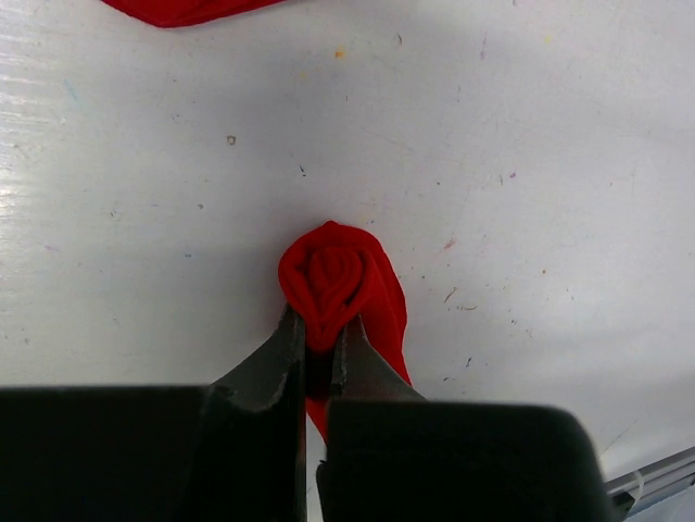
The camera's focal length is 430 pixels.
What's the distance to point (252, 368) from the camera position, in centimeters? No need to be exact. About 9 cm.
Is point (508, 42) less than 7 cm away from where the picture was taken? No.
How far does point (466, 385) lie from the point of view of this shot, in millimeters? About 240 mm.
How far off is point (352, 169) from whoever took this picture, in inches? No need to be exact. About 6 in.
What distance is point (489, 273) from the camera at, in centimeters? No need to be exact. About 21 cm.
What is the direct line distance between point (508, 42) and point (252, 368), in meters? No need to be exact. About 0.15 m.
